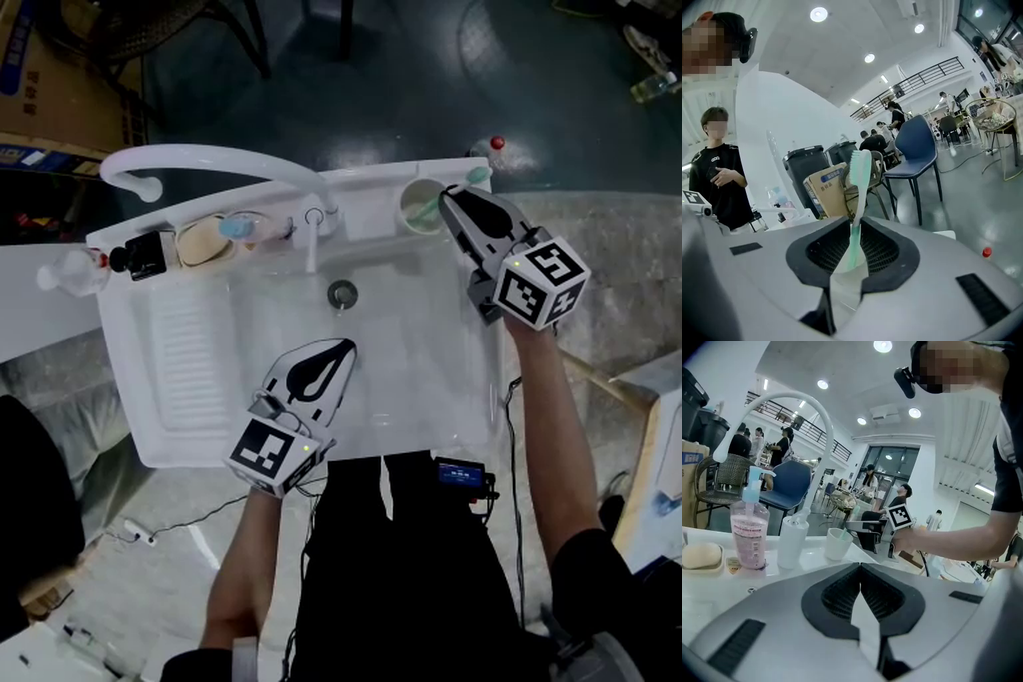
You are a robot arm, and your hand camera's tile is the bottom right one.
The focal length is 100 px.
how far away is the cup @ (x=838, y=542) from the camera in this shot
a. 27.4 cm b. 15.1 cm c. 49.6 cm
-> a. 27.4 cm
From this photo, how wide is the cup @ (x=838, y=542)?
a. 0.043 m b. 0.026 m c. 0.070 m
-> c. 0.070 m
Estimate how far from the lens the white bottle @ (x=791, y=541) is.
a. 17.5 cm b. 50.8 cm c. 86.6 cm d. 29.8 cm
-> a. 17.5 cm
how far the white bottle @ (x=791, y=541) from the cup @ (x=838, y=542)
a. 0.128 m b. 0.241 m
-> a. 0.128 m
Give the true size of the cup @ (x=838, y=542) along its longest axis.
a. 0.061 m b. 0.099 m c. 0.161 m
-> b. 0.099 m
